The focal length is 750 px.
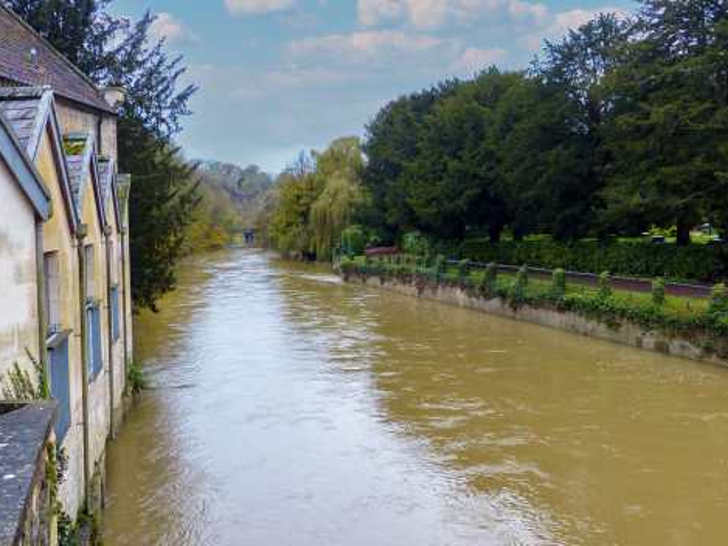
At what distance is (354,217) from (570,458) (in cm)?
4617

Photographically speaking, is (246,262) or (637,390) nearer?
(637,390)

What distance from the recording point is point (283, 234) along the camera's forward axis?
71047 mm

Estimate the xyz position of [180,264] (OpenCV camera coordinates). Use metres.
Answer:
(-15.39, -0.72, 63.83)

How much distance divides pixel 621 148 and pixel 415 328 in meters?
11.0

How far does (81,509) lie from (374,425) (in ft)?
23.1

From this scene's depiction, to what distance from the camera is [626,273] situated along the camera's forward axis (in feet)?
98.9

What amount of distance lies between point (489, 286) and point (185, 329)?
12.9 meters

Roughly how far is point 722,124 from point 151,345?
754 inches

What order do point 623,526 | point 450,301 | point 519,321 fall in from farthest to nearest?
point 450,301 → point 519,321 → point 623,526

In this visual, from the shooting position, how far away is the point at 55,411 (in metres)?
5.13

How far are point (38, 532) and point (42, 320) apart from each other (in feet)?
7.66

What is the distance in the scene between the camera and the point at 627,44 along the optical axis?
89.2 ft

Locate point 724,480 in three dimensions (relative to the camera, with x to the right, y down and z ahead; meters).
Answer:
(5.39, 3.10, 11.19)

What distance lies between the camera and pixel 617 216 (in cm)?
2815

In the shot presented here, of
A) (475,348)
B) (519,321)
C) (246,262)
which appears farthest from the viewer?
(246,262)

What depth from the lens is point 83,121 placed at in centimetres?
1547

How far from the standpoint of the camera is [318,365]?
2008 cm

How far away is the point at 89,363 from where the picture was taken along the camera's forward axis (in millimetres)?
9558

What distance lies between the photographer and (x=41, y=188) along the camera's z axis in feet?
19.8

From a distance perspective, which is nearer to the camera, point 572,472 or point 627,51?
point 572,472

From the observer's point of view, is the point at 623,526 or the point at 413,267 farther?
the point at 413,267

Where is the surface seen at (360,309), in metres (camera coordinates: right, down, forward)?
(-0.13, 1.61, 33.29)
